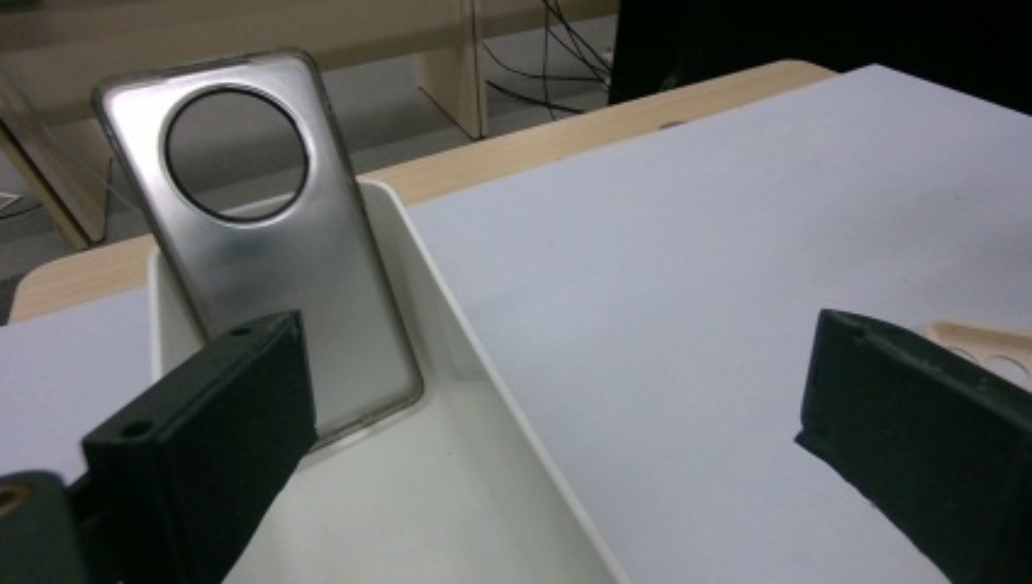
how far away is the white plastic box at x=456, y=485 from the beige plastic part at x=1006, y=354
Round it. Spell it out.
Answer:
Twelve inches.
